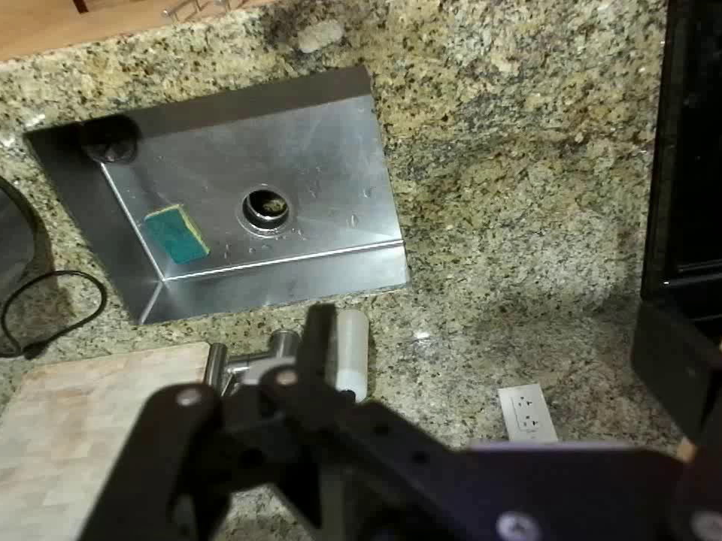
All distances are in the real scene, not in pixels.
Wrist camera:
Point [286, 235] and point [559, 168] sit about 52.1 centimeters from each other.
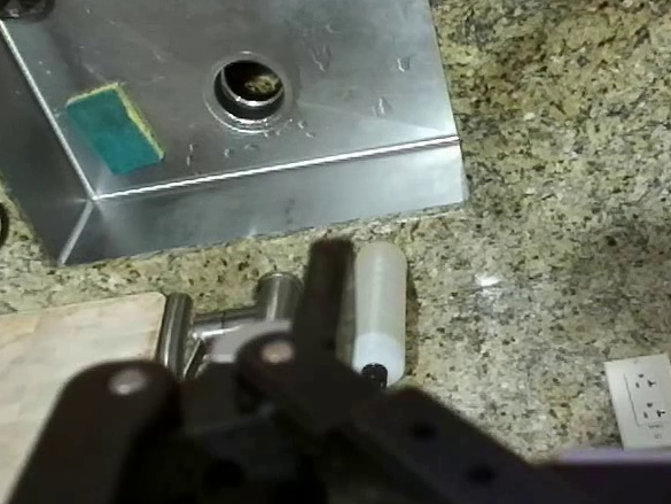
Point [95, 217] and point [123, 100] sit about 16.3 centimeters from each other.
